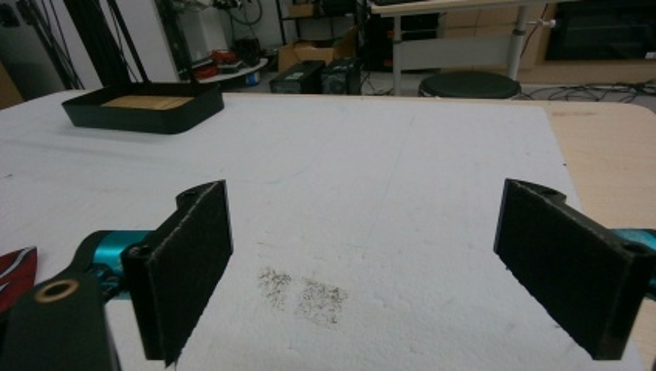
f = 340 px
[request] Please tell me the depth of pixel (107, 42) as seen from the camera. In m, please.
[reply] about 1.247 m
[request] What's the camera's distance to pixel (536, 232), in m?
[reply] about 0.084 m
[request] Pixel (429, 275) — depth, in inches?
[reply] about 6.9 in
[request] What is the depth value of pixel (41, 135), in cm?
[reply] about 43.2 cm
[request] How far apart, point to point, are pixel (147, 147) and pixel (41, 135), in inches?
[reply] about 7.7 in
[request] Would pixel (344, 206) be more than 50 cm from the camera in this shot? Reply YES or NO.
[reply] NO
